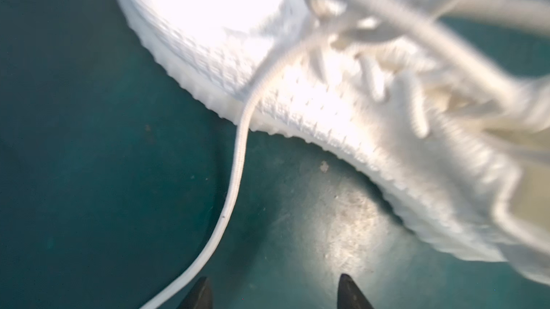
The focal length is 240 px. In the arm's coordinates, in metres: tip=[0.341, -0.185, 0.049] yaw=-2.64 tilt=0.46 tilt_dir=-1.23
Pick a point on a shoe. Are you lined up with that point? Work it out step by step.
Shoe: pixel (269, 22)
Where the gripper would land: (265, 238)
Gap right in the image: about 0.000 m
Gap up in the image: about 0.097 m
Image right, in the arm's axes = (cos(yaw), sin(yaw)) = (cos(-2.64), sin(-2.64)) = (-0.877, -0.481)
Image up, in the arm's axes = (-sin(yaw), cos(yaw)) = (0.481, -0.877)
Move = gap right * image right + gap up * image up = 0.000 * (-0.877, -0.481) + 0.097 * (0.481, -0.877) = (0.047, -0.085) m
New position = tip + move = (0.341, -0.185) + (0.047, -0.085) = (0.388, -0.270) m
Distance to move = sqrt(0.047^2 + (-0.085)^2) = 0.097 m
Lined up (within 0.02 m)? 0.097 >= 0.02, so no
